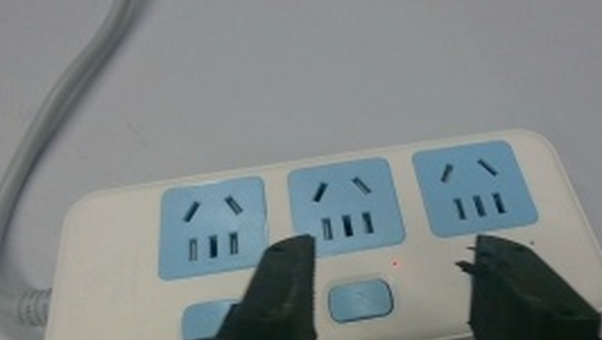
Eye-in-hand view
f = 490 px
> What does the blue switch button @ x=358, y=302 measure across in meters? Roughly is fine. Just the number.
0.01
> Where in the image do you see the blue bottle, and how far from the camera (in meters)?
blue bottle not found
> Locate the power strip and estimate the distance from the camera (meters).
x=121, y=316, 0.14 m
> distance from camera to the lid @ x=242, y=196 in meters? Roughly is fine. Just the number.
can't see any lid
